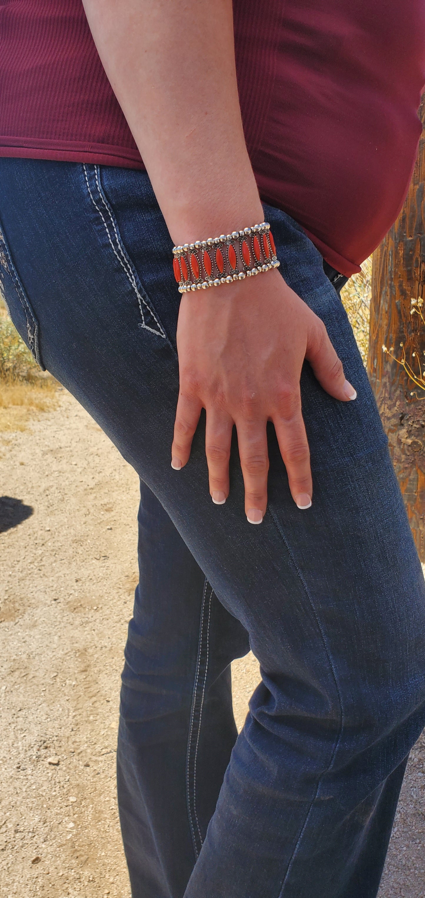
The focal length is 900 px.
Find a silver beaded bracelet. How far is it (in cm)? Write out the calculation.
Position in the image: (225, 258)
Edges: (174, 273), (274, 243)
Apparent span = sqrt((274 - 174)**2 + (273 - 243)**2) = 104 px
Physical span ~ 7.0 cm
Depth = focal length * physical span / apparent span = 900 * 7.0 / 104 = 60.6 cm
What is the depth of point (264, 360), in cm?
60.7
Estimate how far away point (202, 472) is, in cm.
65.6
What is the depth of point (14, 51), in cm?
66.7
